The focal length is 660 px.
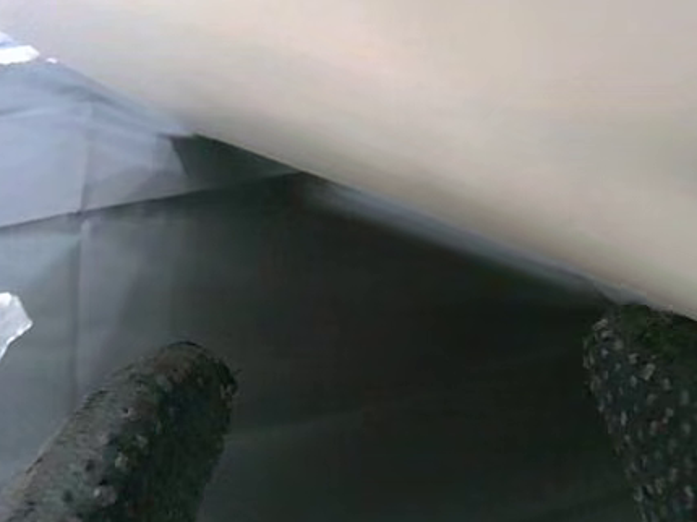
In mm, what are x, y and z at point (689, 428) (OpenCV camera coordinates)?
(38, 19, 71)

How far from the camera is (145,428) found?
7.0 cm

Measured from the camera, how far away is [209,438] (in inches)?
3.46

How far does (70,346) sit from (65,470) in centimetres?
26.2

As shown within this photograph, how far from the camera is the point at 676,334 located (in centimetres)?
8.4

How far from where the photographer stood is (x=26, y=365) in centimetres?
29.1

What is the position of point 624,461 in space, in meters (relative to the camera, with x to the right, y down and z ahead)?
(0.037, 0.027, 0.086)

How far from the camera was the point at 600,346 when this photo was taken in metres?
0.09

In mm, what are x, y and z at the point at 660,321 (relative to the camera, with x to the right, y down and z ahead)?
(42, 8, 88)

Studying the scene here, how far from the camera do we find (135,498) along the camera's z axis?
0.07 metres

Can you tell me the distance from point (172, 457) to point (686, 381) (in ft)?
0.20

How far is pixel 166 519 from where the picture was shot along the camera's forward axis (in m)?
0.07

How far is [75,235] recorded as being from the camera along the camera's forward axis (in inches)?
15.30

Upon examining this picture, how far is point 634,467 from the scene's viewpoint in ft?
0.27
